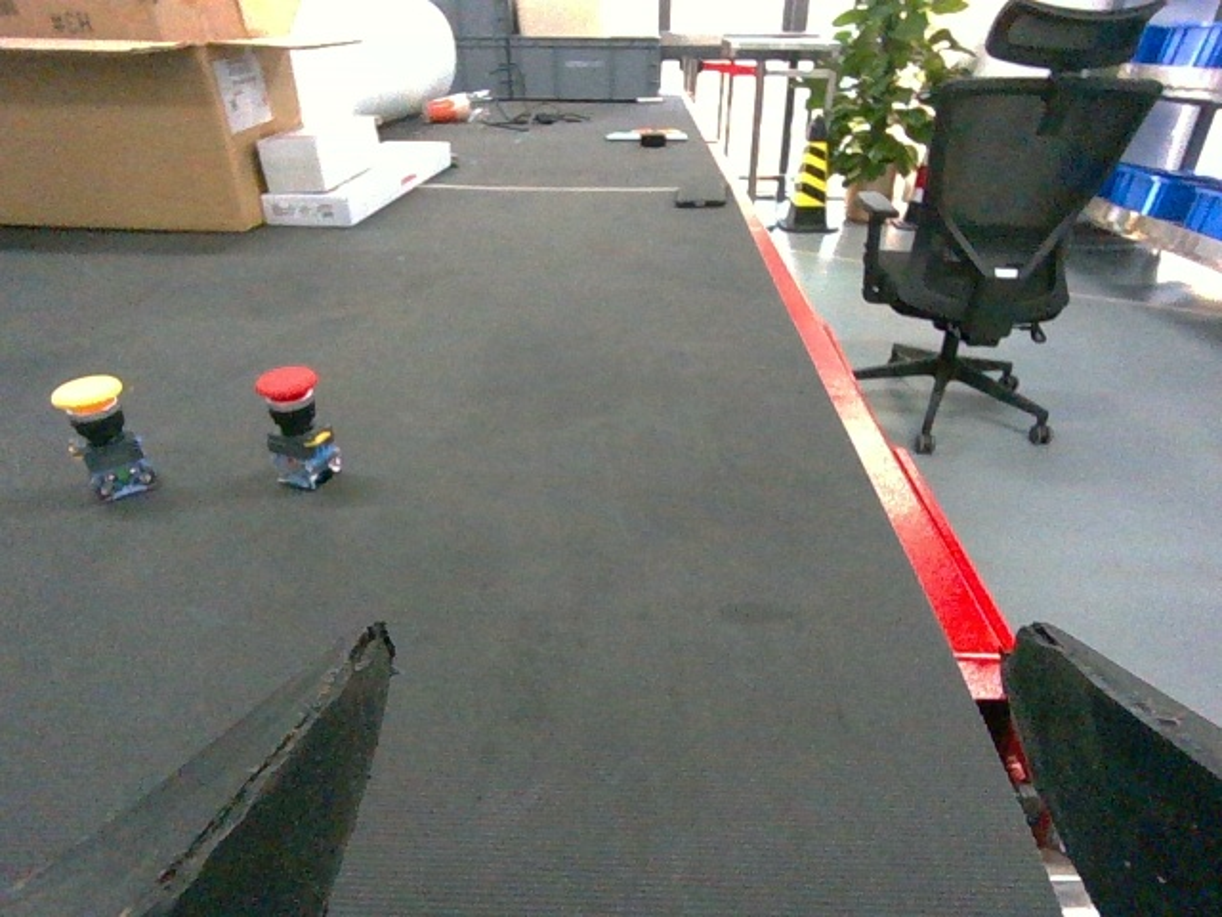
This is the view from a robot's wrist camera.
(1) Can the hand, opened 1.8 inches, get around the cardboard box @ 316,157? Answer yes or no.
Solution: No
